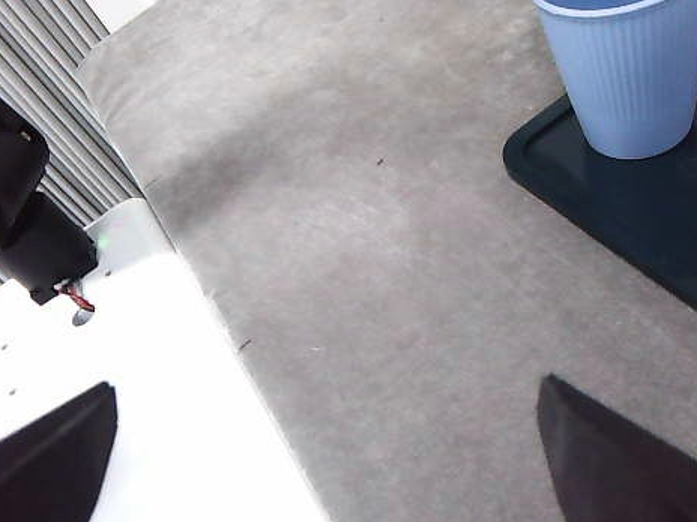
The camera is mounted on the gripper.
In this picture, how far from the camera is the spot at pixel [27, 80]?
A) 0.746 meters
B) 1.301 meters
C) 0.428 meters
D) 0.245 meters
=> B)
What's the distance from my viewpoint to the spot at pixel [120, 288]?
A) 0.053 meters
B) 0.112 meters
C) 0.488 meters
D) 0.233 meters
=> C)
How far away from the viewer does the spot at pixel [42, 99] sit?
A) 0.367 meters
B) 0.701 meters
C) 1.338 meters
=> C)
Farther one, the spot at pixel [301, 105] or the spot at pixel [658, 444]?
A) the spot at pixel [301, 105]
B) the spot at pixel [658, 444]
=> A)
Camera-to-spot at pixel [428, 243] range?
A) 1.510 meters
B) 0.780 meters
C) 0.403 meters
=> C)
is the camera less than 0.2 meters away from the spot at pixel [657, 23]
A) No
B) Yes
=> A)
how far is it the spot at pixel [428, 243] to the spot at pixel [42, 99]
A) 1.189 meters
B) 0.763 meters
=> A)
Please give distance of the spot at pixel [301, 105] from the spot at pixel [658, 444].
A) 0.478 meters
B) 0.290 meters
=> A)
